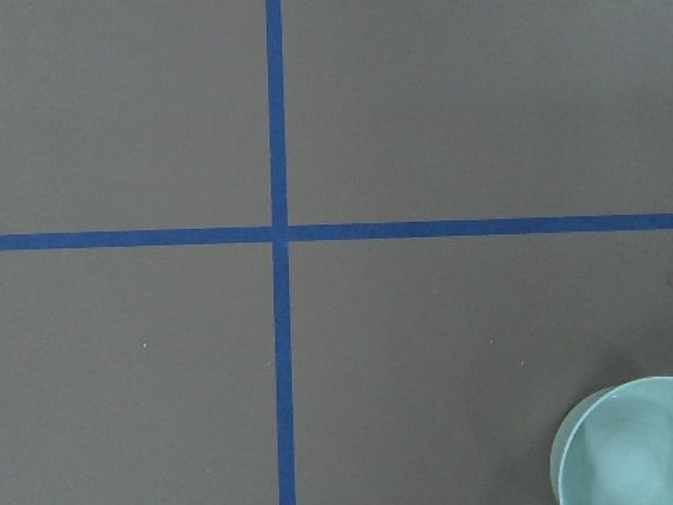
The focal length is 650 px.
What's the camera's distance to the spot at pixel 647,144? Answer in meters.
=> approximately 0.425 m
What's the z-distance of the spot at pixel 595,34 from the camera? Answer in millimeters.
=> approximately 428 mm
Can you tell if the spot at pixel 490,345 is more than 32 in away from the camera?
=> no
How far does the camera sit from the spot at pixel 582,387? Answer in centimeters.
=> approximately 41.4 cm
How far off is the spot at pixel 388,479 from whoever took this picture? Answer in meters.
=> approximately 0.404 m
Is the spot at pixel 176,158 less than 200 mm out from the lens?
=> no
